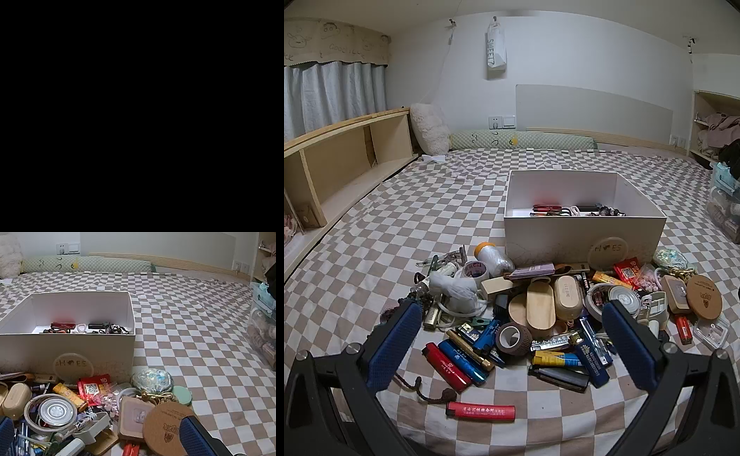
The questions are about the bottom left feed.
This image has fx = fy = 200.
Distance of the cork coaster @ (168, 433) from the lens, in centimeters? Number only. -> 27.3
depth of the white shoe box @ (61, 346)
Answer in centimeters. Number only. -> 33.9
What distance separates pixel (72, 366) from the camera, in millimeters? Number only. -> 363
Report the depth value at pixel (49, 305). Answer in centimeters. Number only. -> 55.4
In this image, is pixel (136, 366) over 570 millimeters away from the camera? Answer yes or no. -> no
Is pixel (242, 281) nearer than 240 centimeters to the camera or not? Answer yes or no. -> yes
